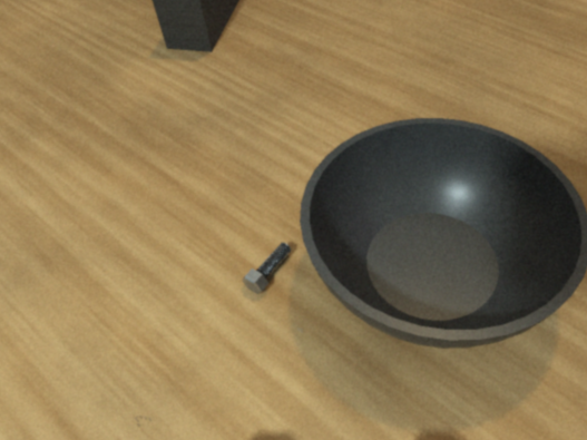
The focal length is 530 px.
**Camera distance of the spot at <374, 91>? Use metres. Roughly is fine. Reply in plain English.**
Roughly 0.26 meters from the viewpoint.

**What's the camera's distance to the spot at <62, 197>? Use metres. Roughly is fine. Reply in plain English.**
Maybe 0.23 meters.

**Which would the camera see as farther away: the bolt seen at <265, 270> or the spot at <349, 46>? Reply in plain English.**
Looks like the spot at <349, 46>.

